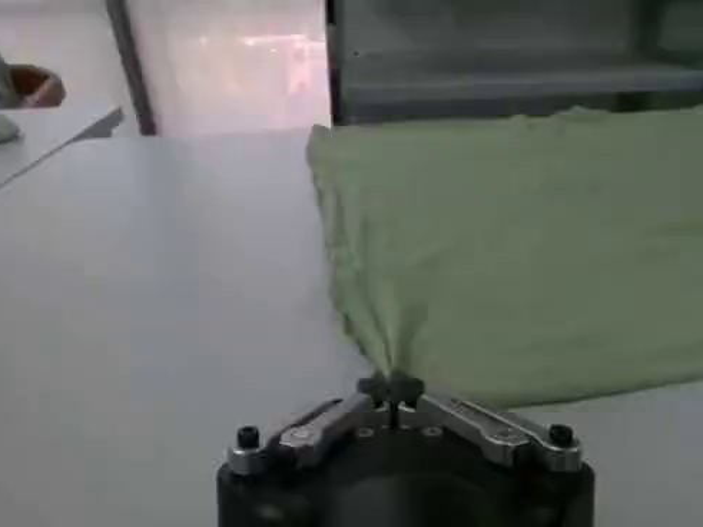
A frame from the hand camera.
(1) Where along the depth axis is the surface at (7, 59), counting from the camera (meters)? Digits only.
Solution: 1.637
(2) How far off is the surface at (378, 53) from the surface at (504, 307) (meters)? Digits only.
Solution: 1.312
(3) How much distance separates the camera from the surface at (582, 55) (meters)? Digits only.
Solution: 1.351
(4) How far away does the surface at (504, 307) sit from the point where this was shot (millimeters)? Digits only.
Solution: 284
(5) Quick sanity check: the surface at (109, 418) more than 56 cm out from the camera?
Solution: no
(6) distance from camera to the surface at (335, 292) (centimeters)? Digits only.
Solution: 30.4
